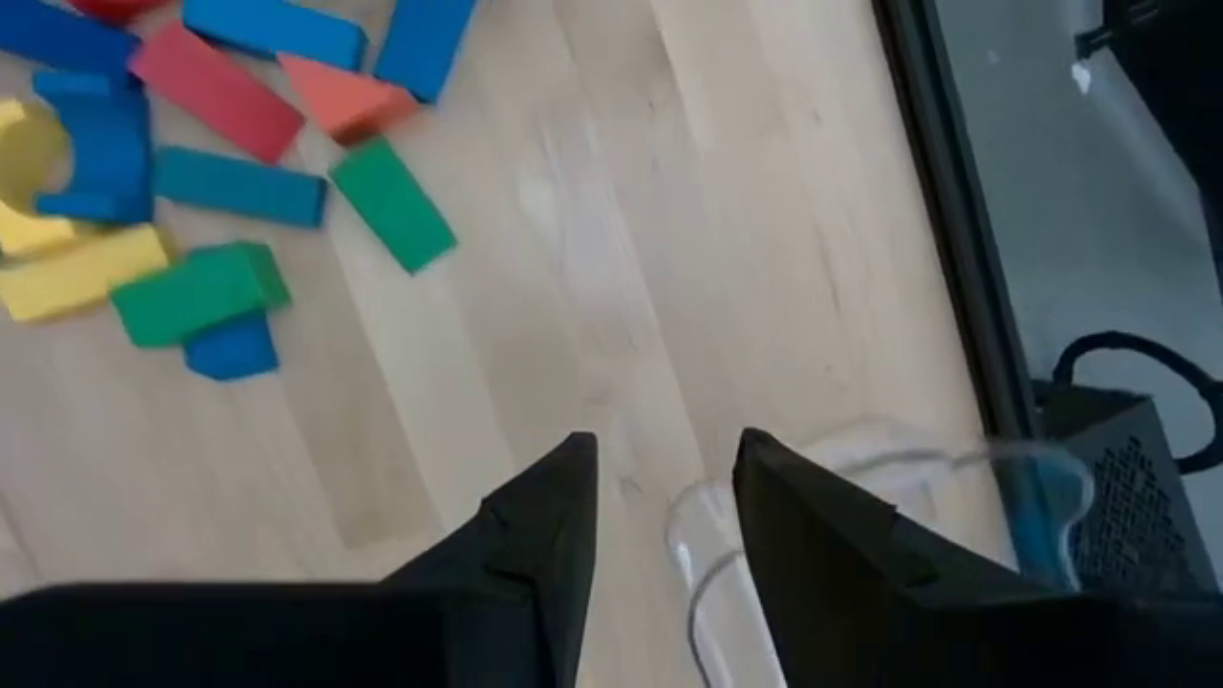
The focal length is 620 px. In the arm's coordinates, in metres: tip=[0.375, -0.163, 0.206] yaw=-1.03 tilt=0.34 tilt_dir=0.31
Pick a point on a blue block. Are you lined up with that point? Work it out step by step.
Blue block: at (205, 180)
Spot straight below the gripper: (604, 372)
Gap right in the picture: about -0.184 m
Gap up in the picture: about 0.090 m
Picture right, in the arm's axes = (cos(yaw), sin(yaw)) = (cos(-1.03), sin(-1.03)) = (0.515, -0.857)
Picture up, in the arm's axes = (-sin(yaw), cos(yaw)) = (0.857, 0.515)
Move = gap right * picture right + gap up * picture up = -0.184 * (0.515, -0.857) + 0.090 * (0.857, 0.515) = (-0.018, 0.204) m
Goal = tip + move = (0.375, -0.163) + (-0.018, 0.204) = (0.357, 0.041) m
Distance to move = sqrt((-0.018)^2 + 0.204^2) = 0.205 m
Lined up (within 0.02 m)? 0.205 >= 0.02, so no
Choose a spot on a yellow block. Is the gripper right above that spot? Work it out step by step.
Yellow block: at (62, 283)
Spot straight below the gripper: (604, 372)
Gap right in the picture: about -0.246 m
Gap up in the picture: about 0.043 m
Picture right, in the arm's axes = (cos(yaw), sin(yaw)) = (cos(-1.03), sin(-1.03)) = (0.515, -0.857)
Picture up, in the arm's axes = (-sin(yaw), cos(yaw)) = (0.857, 0.515)
Move = gap right * picture right + gap up * picture up = -0.246 * (0.515, -0.857) + 0.043 * (0.857, 0.515) = (-0.090, 0.233) m
Goal = tip + move = (0.375, -0.163) + (-0.090, 0.233) = (0.285, 0.070) m
Distance to move = sqrt((-0.090)^2 + 0.233^2) = 0.250 m
Lined up (within 0.02 m)? 0.250 >= 0.02, so no
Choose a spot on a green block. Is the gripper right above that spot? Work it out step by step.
Green block: at (375, 182)
Spot straight below the gripper: (604, 372)
Gap right in the picture: about -0.107 m
Gap up in the picture: about 0.090 m
Picture right, in the arm's axes = (cos(yaw), sin(yaw)) = (cos(-1.03), sin(-1.03)) = (0.515, -0.857)
Picture up, in the arm's axes = (-sin(yaw), cos(yaw)) = (0.857, 0.515)
Move = gap right * picture right + gap up * picture up = -0.107 * (0.515, -0.857) + 0.090 * (0.857, 0.515) = (0.022, 0.138) m
Goal = tip + move = (0.375, -0.163) + (0.022, 0.138) = (0.397, -0.025) m
Distance to move = sqrt(0.022^2 + 0.138^2) = 0.140 m
Lined up (within 0.02 m)? 0.140 >= 0.02, so no
